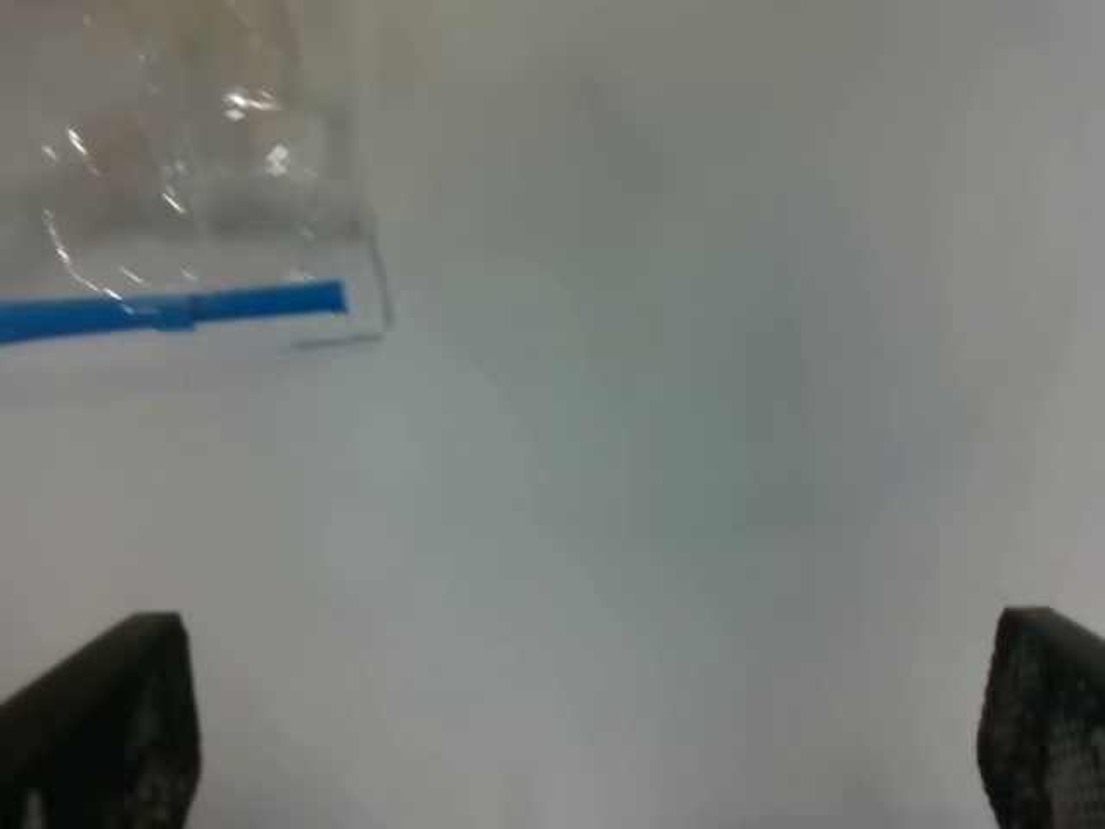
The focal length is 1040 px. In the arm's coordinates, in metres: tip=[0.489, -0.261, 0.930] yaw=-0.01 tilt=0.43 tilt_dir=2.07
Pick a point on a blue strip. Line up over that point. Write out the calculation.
Blue strip: pixel (175, 311)
Where the gripper would land: (710, 507)
Gap right in the image ≈ -0.166 m
Gap up in the image ≈ 0.063 m
Image right, in the arm's axes = (cos(yaw), sin(yaw)) = (cos(-0.01), sin(-0.01)) = (1.000, -0.010)
Image up, in the arm's axes = (-sin(yaw), cos(yaw)) = (0.010, 1.000)
Move = gap right * image right + gap up * image up = -0.166 * (1.000, -0.010) + 0.063 * (0.010, 1.000) = (-0.165, 0.065) m
Goal = tip + move = (0.489, -0.261) + (-0.165, 0.065) = (0.324, -0.196) m
Distance to move = sqrt((-0.165)^2 + 0.065^2) = 0.177 m
Lined up to begin with (within 0.02 m)? 0.177 >= 0.02, so no
